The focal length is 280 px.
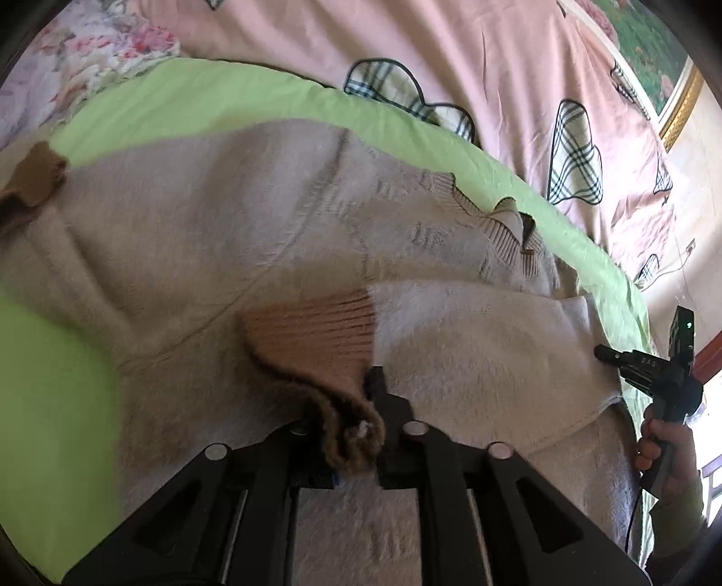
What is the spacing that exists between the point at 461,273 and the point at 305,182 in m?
0.124

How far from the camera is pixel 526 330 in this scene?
0.201m

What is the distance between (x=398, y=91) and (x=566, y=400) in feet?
1.264

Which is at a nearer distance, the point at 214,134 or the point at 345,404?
the point at 345,404

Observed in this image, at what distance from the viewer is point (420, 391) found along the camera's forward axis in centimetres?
13.2

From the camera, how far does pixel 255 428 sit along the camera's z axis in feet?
0.299

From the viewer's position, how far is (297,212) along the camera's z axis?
148 millimetres

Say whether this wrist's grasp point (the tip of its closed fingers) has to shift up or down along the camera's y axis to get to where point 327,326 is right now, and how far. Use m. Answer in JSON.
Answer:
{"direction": "up", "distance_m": 0.026}

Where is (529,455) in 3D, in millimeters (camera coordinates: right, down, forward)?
(116, 101, 139)

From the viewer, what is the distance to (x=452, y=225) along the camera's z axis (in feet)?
0.637

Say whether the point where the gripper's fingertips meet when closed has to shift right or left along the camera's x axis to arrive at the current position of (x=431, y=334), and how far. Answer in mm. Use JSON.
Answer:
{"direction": "right", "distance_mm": 43}

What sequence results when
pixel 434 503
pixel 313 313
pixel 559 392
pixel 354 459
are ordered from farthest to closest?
pixel 559 392
pixel 313 313
pixel 354 459
pixel 434 503

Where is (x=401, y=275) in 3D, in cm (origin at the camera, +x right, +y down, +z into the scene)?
(2.7, -1.7, 16.5)

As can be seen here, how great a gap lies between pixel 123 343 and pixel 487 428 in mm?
187

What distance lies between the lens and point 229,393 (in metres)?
0.094

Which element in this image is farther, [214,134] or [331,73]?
[331,73]

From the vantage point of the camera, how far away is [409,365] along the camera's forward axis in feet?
0.449

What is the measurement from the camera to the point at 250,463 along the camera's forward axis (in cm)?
6.6

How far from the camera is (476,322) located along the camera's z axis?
0.174m

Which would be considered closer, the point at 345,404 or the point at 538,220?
the point at 345,404

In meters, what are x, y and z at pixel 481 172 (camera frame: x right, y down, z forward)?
(0.164, -0.171, 0.308)

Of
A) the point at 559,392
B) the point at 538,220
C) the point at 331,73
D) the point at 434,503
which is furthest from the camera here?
the point at 538,220

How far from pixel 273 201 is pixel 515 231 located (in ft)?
0.699

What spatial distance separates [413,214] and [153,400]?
0.622 feet

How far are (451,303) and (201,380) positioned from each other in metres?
0.146

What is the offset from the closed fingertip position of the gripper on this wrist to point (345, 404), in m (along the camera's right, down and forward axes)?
(-0.003, -0.002, -0.043)

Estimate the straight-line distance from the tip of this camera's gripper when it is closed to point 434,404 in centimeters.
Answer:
4.3
